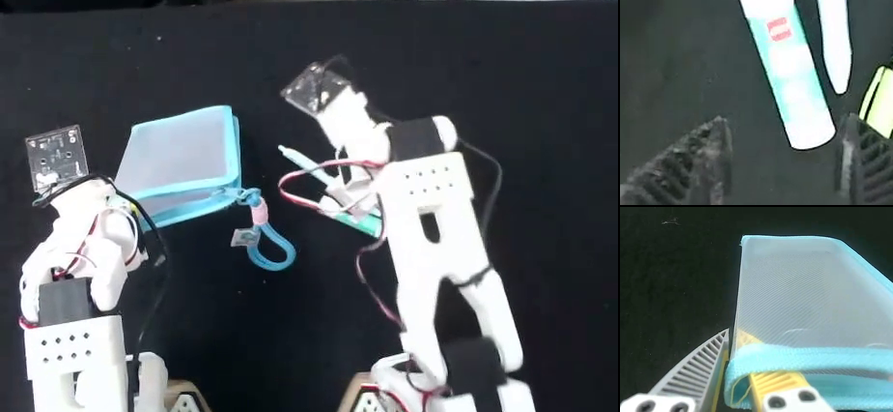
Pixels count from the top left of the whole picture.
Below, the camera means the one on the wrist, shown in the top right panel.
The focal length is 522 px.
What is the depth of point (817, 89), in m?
0.218
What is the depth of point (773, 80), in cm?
21.3
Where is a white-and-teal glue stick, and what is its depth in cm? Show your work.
Pixel: (784, 52)
Opposite edges: (761, 59), (807, 44)
Size in pixels = sqrt((807 - 761)^2 + (59 - 44)^2) = 48 px
Actual size: about 2.0 cm
Distance from the camera = focal length * actual size / size in pixels = 522 * 2.0 / 48 = 21.8 cm
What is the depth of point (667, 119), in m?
0.233
